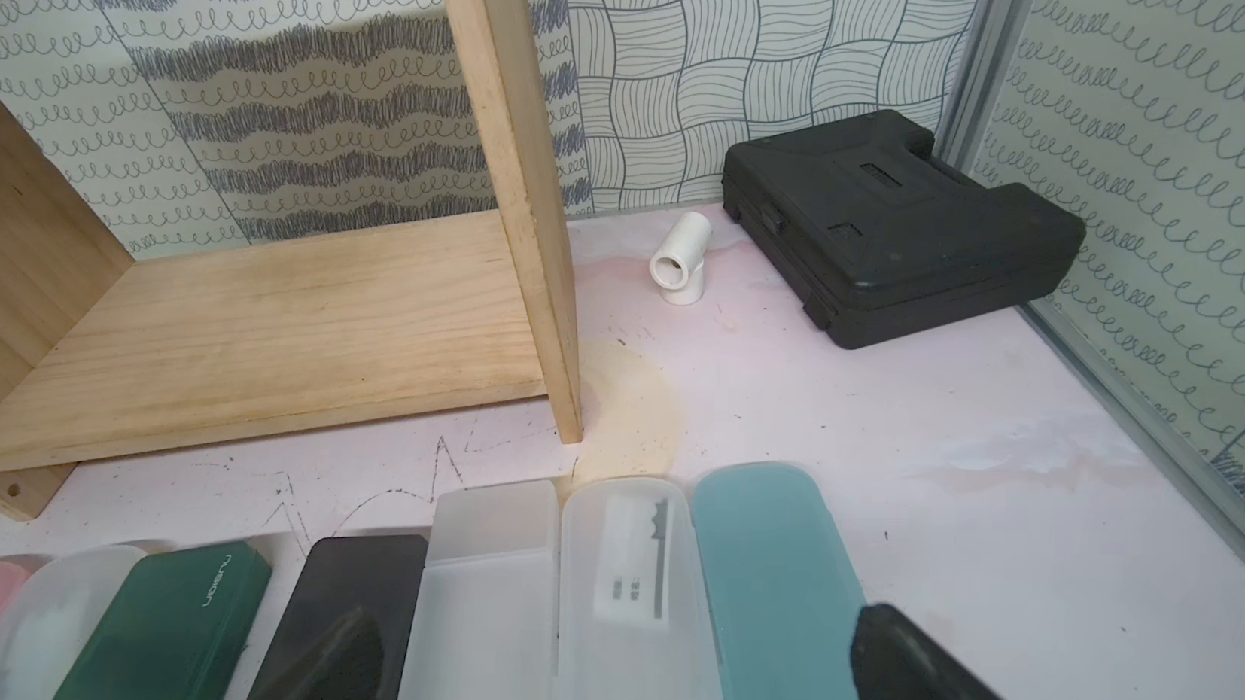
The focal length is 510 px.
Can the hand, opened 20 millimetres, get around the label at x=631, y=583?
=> no
